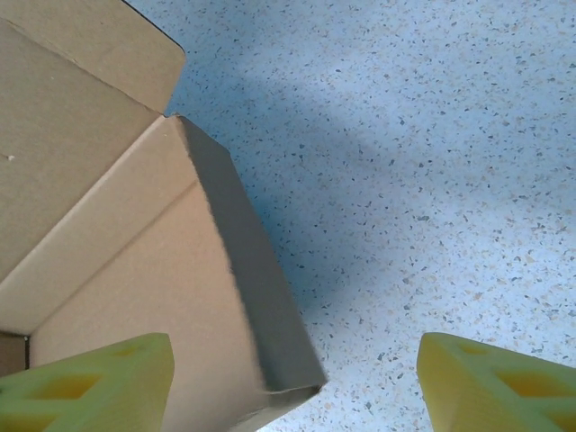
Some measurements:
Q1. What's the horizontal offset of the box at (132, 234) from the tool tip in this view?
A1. 125 mm to the left or so.

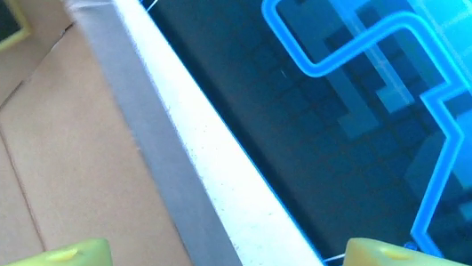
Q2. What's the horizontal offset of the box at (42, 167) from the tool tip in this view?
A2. 147 mm to the left or so.

